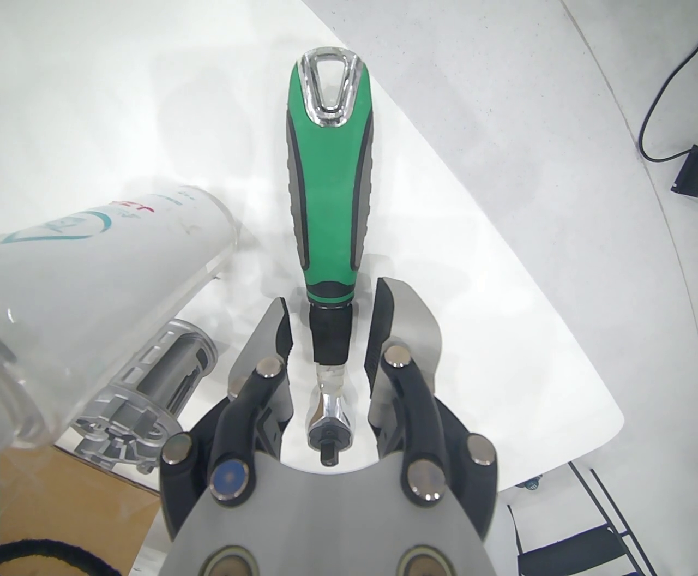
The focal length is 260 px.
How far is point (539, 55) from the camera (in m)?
0.52
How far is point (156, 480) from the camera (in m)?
0.24
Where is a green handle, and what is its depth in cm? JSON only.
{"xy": [328, 137], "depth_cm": 7.7}
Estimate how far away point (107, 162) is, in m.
0.10
